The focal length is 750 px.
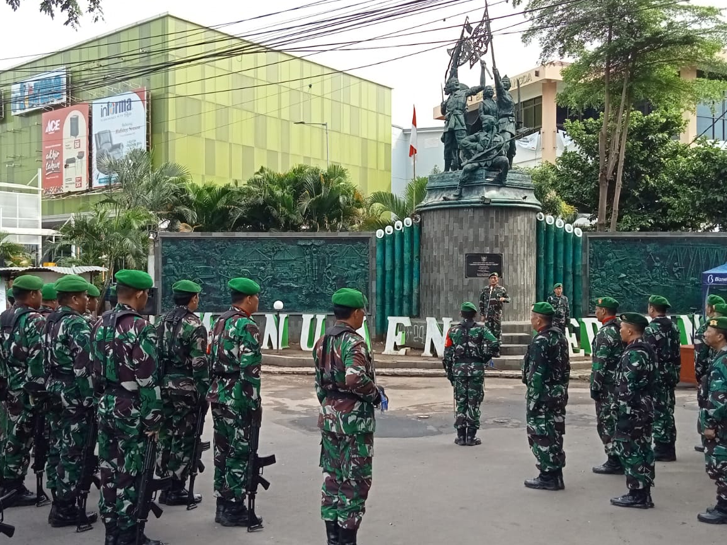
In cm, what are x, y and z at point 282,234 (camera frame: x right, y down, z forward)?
(-173, -81, 1616)

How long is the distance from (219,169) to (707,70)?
23.2m

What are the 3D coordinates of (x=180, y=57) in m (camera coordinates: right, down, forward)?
(-9.00, -10.54, 36.86)

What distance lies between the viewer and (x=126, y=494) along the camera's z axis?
15.4ft

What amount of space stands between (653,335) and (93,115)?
3713 centimetres

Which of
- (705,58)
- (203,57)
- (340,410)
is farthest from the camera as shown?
(705,58)

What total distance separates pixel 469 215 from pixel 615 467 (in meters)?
8.51

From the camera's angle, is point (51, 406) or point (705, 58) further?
point (705, 58)

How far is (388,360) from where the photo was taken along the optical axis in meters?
14.6

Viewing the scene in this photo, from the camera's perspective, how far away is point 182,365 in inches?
212

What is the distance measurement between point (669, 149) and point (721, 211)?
124 inches

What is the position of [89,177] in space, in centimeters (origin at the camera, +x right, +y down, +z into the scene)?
(-1422, -490, 3885)

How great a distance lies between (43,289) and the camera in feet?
21.7

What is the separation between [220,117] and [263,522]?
33874mm

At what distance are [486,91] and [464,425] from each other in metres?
9.23

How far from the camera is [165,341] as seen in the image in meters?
5.33

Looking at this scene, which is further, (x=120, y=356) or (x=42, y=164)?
(x=42, y=164)

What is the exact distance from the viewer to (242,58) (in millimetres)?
37732

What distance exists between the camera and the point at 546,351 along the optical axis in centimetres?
654

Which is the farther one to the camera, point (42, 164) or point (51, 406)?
point (42, 164)

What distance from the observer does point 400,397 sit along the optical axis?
11.5 meters

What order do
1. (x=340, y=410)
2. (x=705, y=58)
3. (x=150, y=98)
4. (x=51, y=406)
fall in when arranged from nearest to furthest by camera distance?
(x=340, y=410) < (x=51, y=406) < (x=705, y=58) < (x=150, y=98)

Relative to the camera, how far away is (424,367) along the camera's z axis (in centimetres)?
1420
